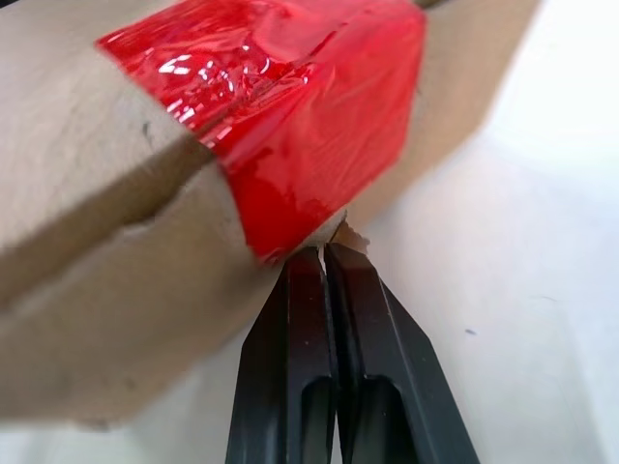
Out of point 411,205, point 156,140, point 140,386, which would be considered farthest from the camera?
point 411,205

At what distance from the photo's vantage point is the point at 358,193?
9.1 centimetres

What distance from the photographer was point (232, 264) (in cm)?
7.4

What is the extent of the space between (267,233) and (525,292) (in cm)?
7.6

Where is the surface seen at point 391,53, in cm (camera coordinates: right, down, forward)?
(1.6, -3.1, 6.6)

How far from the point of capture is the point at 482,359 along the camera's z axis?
0.095 metres

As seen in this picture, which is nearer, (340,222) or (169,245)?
(169,245)

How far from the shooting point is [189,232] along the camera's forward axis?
0.062 meters

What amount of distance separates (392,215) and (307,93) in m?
0.065

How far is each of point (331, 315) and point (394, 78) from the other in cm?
4.5

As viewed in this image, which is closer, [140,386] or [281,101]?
[281,101]

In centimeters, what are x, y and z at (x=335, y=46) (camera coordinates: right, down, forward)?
(0.5, -3.0, 6.1)

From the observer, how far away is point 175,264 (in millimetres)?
64

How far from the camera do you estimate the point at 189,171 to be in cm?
5.7

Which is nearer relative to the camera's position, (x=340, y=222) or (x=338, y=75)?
(x=338, y=75)

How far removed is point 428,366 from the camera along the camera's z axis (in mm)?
60

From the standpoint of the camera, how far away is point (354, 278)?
0.237 ft

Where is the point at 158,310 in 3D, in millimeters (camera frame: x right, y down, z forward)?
(-26, 15, 69)

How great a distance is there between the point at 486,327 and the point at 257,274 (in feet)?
0.206

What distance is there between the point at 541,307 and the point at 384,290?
58 millimetres

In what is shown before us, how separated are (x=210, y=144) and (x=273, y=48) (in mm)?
20

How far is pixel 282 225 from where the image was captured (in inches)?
2.94

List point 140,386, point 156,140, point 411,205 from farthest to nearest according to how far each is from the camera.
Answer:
point 411,205, point 140,386, point 156,140
